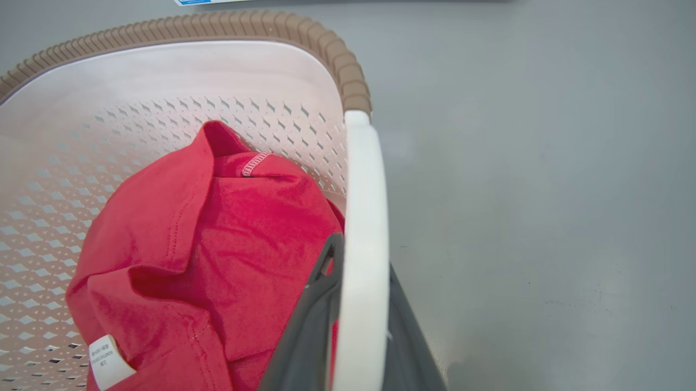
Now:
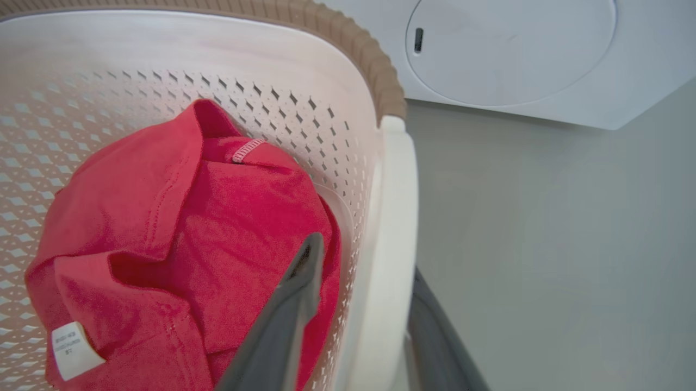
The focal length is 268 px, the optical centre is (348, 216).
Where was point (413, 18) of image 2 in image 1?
out of view
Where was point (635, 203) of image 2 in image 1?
[596, 17]
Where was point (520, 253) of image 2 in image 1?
[514, 63]
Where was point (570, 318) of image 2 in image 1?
[550, 95]
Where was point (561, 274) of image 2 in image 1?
[543, 70]
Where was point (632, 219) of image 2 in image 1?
[593, 28]
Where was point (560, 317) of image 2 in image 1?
[543, 96]
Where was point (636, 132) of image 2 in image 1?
out of view
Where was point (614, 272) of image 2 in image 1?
[580, 63]
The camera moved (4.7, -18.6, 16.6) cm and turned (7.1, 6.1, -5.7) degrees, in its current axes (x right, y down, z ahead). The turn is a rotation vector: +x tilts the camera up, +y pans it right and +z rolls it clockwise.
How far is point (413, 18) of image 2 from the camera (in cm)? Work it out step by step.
Match in image 1: out of view, so can't triangulate
Depth ≈ 19.9 cm
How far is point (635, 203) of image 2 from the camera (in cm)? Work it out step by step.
Match in image 1: (596, 17)
Lens distortion: too large to triangulate
Depth ≈ 25.4 cm
